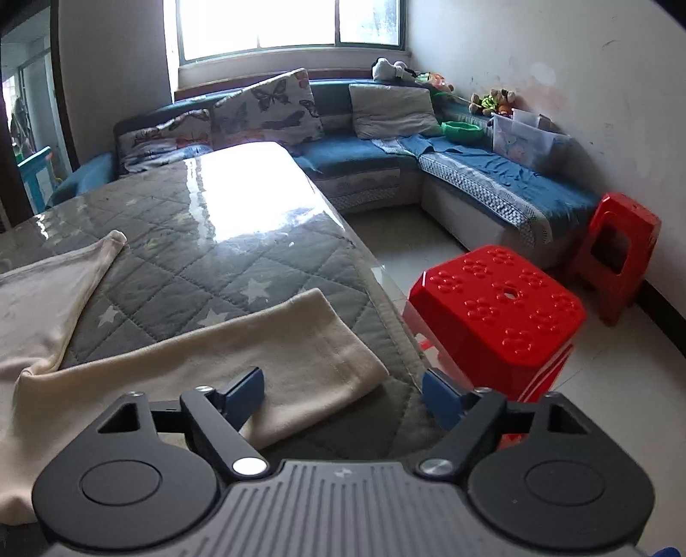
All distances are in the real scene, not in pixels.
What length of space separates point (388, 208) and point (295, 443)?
1677 millimetres

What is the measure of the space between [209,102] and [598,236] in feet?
7.091

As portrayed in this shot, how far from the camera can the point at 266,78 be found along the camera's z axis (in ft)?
6.279

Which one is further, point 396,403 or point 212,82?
point 212,82

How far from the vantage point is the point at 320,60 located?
2112mm

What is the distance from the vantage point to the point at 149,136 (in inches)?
55.13

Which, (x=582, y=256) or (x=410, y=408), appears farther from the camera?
(x=582, y=256)

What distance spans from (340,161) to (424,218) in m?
0.538

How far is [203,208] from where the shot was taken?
1.070 ft

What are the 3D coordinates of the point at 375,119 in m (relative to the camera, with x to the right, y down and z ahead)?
(0.193, -1.120, 1.788)

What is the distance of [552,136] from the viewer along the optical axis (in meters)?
1.173

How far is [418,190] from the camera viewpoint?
5.218 ft

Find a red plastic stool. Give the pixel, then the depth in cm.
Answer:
(497,309), 48.2 cm

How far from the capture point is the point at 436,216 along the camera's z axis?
1522 millimetres

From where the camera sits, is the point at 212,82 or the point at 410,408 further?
the point at 212,82

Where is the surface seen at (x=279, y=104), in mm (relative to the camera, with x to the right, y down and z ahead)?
(-386, -1120, 1587)

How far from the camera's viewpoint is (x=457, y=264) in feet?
1.895

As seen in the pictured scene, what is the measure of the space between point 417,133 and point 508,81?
2.413 feet
